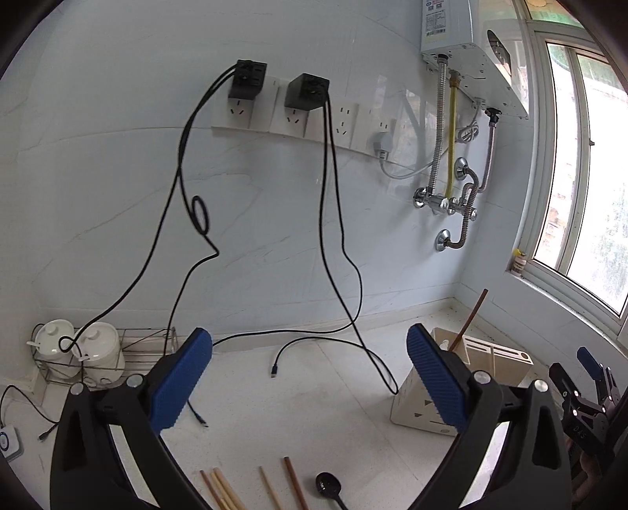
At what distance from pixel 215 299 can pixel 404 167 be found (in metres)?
0.451

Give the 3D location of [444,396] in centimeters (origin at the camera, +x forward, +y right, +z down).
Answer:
(6.8, 4.9, 4.9)

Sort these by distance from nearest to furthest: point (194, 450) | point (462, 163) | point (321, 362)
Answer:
point (194, 450)
point (321, 362)
point (462, 163)

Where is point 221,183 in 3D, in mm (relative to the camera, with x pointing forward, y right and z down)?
(328, -133, -118)

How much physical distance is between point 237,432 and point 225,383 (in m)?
0.103

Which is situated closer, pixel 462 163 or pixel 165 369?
pixel 165 369

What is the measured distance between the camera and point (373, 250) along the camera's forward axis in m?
0.506

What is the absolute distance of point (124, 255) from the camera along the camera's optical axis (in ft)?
0.991

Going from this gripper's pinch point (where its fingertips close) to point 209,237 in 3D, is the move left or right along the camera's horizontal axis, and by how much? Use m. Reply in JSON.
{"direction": "left", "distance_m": 0.160}

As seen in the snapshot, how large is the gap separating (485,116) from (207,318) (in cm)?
91.5

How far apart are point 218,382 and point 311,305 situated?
0.806ft

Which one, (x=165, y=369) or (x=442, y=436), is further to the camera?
(x=442, y=436)

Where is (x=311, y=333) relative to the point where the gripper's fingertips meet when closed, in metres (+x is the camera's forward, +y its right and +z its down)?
(0.393, 0.001, 0.122)

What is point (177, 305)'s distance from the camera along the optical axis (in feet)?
1.232

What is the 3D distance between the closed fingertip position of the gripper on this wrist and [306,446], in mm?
283

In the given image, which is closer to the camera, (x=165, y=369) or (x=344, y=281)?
(x=165, y=369)

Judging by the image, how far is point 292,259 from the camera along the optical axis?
435 millimetres

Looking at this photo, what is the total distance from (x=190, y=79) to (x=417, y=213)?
0.527 metres

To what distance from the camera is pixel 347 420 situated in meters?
0.337

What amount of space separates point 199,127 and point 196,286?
0.844 feet

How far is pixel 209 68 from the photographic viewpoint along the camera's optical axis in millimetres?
239

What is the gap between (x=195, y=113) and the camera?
264 mm

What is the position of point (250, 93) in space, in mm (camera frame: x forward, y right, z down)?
(246, -77, -216)

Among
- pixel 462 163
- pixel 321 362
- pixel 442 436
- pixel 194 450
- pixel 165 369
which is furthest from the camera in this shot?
pixel 462 163

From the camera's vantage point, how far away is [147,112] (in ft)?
0.762

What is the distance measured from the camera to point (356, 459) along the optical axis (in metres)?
0.266

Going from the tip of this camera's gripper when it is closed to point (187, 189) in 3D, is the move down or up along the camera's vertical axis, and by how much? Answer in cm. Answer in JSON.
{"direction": "up", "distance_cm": 14.3}
